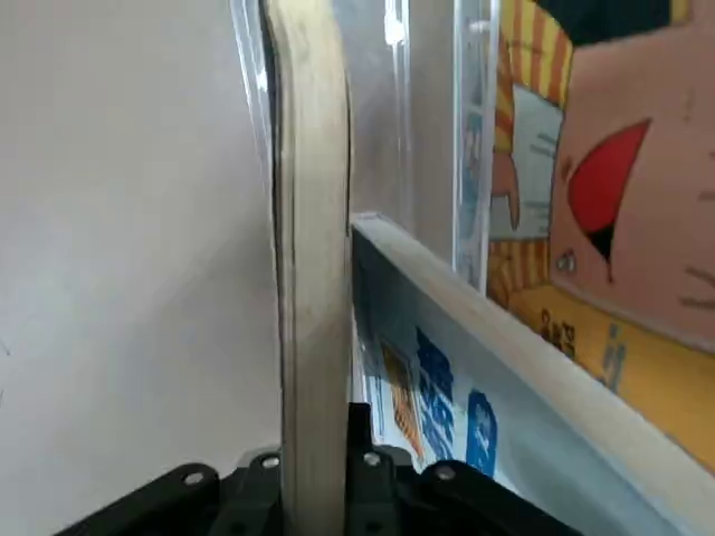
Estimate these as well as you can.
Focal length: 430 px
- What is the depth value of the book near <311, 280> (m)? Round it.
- 0.08 m
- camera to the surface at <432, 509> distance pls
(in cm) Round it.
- 10 cm
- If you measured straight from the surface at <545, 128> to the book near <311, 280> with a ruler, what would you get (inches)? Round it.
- 3 in
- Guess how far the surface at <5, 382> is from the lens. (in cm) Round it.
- 40 cm
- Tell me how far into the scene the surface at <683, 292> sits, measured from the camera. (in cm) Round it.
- 8 cm
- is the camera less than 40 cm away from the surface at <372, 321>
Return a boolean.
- True
